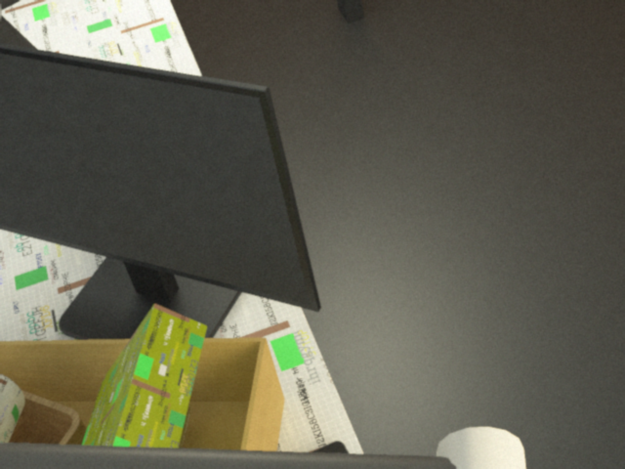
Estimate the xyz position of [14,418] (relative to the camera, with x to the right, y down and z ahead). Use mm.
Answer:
(-330, 204, 1128)

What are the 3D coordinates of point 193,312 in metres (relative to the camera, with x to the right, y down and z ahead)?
(-0.157, 0.103, 1.347)

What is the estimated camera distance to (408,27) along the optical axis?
286.9cm

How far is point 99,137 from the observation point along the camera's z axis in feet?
3.771

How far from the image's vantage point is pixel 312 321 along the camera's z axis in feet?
7.127

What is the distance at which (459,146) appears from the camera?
248.8cm

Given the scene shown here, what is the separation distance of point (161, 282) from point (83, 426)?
245 millimetres

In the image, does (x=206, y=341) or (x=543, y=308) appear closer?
(x=206, y=341)

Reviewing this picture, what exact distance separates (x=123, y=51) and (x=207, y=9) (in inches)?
52.25

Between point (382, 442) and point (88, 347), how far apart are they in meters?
0.880

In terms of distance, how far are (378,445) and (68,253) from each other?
75.7 cm

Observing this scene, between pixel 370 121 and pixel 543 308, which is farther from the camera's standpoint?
pixel 370 121

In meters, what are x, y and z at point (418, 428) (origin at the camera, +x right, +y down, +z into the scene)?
(0.202, 0.370, 1.945)

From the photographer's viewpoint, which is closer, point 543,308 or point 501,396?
point 501,396

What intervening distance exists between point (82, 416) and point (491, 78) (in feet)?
5.571

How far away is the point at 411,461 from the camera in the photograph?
2.263 feet

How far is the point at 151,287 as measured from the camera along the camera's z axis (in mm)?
1360

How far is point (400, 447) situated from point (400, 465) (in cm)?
126.5

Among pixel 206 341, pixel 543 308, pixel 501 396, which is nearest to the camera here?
pixel 206 341

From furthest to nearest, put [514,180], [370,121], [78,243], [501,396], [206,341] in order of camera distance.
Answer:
[370,121] → [514,180] → [501,396] → [78,243] → [206,341]

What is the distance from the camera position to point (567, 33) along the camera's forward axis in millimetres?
2732

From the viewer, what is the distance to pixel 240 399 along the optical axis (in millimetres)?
1238

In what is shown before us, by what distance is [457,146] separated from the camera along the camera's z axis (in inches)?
98.00
